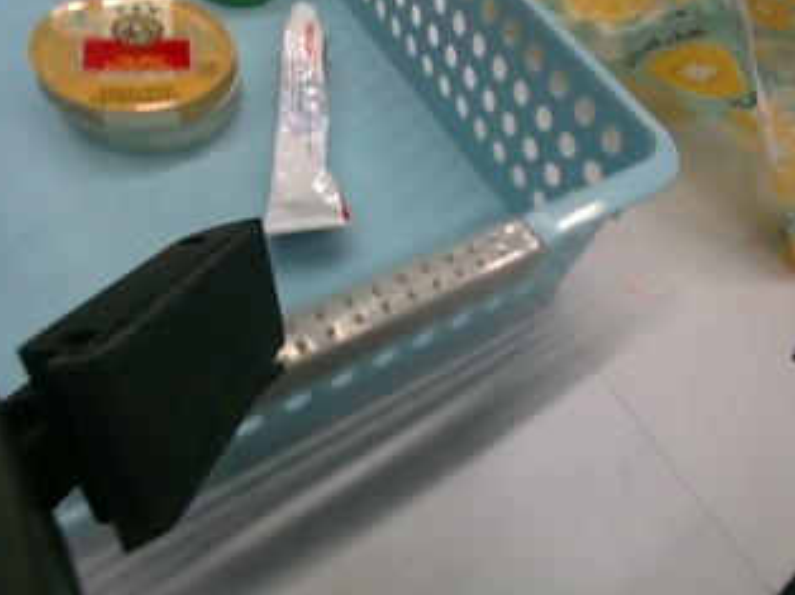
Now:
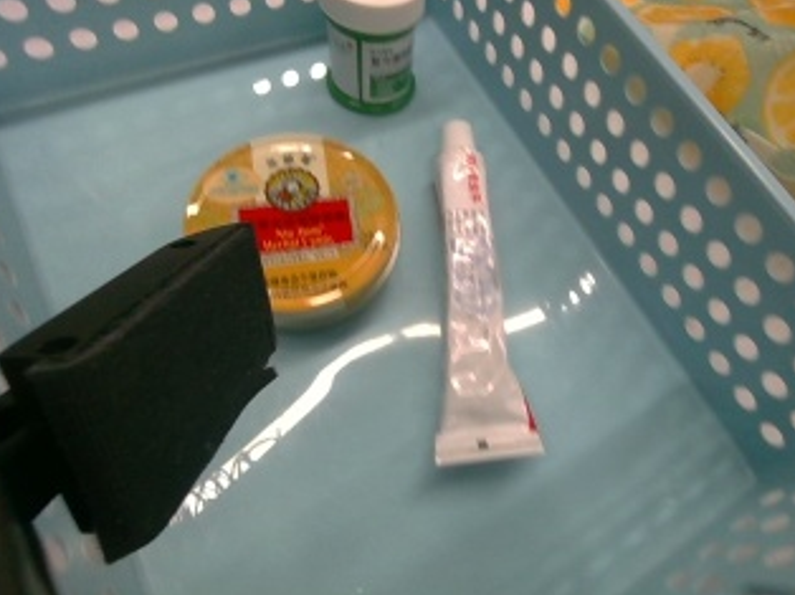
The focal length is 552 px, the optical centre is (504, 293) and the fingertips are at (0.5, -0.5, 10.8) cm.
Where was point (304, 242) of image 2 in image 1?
[144, 66]
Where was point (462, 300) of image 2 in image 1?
[291, 122]
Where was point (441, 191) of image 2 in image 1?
[282, 48]
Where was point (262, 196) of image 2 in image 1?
[107, 32]
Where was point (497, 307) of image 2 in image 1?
[322, 128]
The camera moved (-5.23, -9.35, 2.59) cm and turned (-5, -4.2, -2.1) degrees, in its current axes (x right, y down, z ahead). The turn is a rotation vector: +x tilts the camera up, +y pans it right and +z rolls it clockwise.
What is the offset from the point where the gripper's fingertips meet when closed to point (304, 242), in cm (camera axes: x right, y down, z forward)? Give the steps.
In image 1: (144, 66)
Lens distortion: small
Corrected for the turn = (144, 66) rotated by (5, 4.2, 2.1) degrees = (195, 6)
Disparity in y = 6 - 242 = -236 px
Pixels from centre = 6 - 293 = -287 px
Depth = (focal length × move down - pixels from centre × move ahead) / disparity = (552 × (-9.35) - (-287) × 2.59) / (-236) = (-5161.2 - (-743.33)) / (-236) = -4417.87 / (-236) = 18.7 cm
Right of the camera = (x - centre x) × depth / focal length = (304 - 504) × 18.7 / 552 = -6.8 cm
Down from the camera = (y - centre y) × depth / focal length = (242 - 293) × 18.7 / 552 = -1.7 cm
From the fingertips = (right, down, depth) - fingertips = (-6.8, -1.7, 18.7) - (0.5, -0.5, 10.8) = (-7.3, -1.2, 7.9) cm
Between the fingers? no
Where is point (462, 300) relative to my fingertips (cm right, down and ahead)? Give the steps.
In image 1: (291, 122)
Lens distortion: small
Corrected for the turn = (291, 122) rotated by (5, 4.2, 2.1) degrees = (338, 66)
Disparity in y = 66 - 300 = -234 px
Pixels from centre = 66 - 293 = -227 px
Depth = (focal length × move down - pixels from centre × move ahead) / disparity = (552 × (-9.35) - (-227) × 2.59) / (-234) = (-5161.2 - (-587.93)) / (-234) = -4573.27 / (-234) = 19.5 cm
Right of the camera = (x - centre x) × depth / focal length = (462 - 504) × 19.5 / 552 = -1.5 cm
Down from the camera = (y - centre y) × depth / focal length = (300 - 293) × 19.5 / 552 = 0.2 cm
From the fingertips = (right, down, depth) - fingertips = (-1.5, 0.2, 19.5) - (0.5, -0.5, 10.8) = (-2.0, 0.7, 8.7) cm
Between the fingers? no
